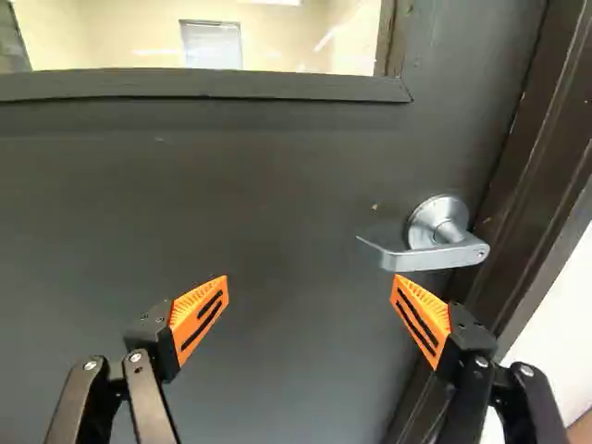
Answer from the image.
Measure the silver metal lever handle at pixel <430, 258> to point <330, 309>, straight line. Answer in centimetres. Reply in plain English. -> 17 cm or so.
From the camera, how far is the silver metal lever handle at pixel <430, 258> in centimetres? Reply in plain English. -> 23 cm, roughly.
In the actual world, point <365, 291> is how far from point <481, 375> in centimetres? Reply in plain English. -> approx 24 cm
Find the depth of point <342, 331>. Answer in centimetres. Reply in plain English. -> 37 cm, roughly.
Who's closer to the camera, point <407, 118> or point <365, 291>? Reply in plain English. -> Looks like point <407, 118>.
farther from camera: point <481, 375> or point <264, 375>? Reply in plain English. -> Point <264, 375>, I'd say.
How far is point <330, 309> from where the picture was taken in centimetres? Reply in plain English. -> 34 cm from the camera.
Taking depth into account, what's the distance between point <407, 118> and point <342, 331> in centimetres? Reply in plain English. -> Somewhere around 32 cm.
